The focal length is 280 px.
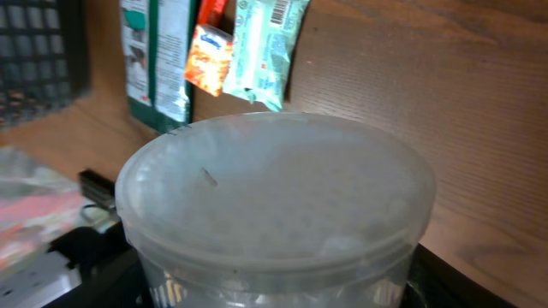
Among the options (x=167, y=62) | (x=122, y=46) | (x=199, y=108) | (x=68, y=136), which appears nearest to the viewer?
(x=167, y=62)

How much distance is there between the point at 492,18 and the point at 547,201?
177 mm

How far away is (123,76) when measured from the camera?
45.8cm

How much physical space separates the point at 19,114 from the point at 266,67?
0.392 m

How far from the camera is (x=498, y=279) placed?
0.993ft

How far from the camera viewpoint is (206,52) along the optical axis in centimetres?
33.1

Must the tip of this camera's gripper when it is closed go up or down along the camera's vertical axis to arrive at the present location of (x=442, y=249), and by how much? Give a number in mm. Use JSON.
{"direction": "down", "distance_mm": 77}

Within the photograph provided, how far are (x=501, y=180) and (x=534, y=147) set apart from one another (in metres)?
0.040

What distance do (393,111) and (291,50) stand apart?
0.422 feet

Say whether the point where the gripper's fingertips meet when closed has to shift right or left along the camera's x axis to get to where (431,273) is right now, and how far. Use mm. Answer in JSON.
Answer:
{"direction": "right", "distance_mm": 41}

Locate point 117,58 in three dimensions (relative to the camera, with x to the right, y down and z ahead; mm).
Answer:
(-251, -154, 450)

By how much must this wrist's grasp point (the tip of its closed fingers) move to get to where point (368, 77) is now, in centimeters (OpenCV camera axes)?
(10.2, -11.4, 19.7)

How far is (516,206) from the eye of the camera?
27.1cm

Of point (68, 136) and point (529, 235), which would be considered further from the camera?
point (68, 136)

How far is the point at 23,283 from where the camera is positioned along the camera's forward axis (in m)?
0.374

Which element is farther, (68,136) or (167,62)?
(68,136)

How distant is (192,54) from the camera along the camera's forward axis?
1.110ft

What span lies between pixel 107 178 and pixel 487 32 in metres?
0.665

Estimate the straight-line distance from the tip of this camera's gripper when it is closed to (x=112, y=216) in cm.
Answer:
57.5

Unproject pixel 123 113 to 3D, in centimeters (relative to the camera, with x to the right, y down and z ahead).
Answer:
(-26.3, -7.0, 49.2)

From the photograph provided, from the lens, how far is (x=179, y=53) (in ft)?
1.194

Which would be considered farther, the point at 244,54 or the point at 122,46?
the point at 122,46

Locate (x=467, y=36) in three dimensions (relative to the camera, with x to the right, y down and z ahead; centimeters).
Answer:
(17.4, -10.3, 24.3)

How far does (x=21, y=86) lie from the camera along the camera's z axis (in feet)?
1.318

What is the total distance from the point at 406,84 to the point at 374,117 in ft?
0.150

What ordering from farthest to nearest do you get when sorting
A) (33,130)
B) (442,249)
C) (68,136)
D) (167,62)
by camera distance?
(33,130) > (68,136) > (167,62) > (442,249)

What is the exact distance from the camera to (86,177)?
599 millimetres
